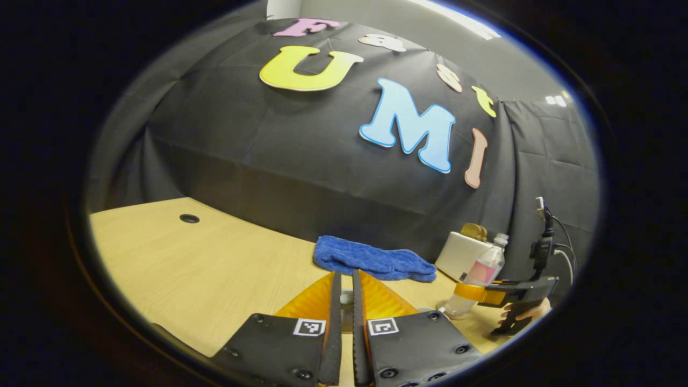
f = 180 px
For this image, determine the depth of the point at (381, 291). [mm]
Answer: 103 mm
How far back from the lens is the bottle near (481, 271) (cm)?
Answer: 21.0 cm
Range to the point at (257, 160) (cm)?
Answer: 46.4 cm
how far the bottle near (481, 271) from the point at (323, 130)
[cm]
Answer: 57.7 cm
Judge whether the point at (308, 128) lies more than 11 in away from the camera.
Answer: yes
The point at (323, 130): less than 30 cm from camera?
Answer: no
